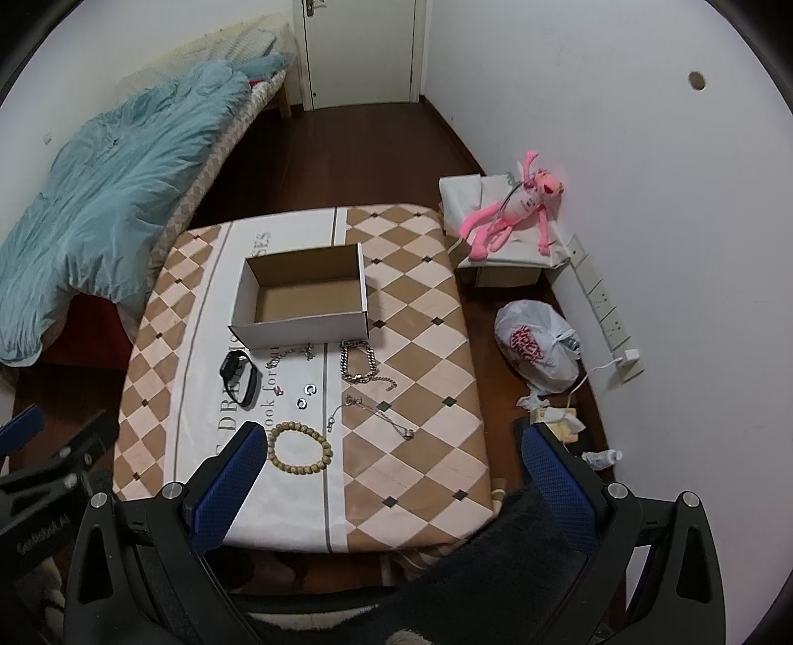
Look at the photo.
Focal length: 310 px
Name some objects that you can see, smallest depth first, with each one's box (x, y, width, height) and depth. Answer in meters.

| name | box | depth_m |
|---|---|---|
| wooden bead bracelet | [268, 421, 66, 54] | 0.337 |
| silver necklace | [327, 394, 88, 47] | 0.361 |
| black smartwatch | [220, 350, 40, 58] | 0.382 |
| silver necklace | [340, 340, 57, 51] | 0.401 |
| white cardboard box | [229, 244, 139, 106] | 0.458 |
| white power adapter | [618, 348, 22, 18] | 0.562 |
| plastic bottle | [581, 450, 42, 21] | 0.631 |
| white plastic bag | [495, 300, 85, 96] | 0.722 |
| pink plush toy | [459, 151, 105, 110] | 0.781 |

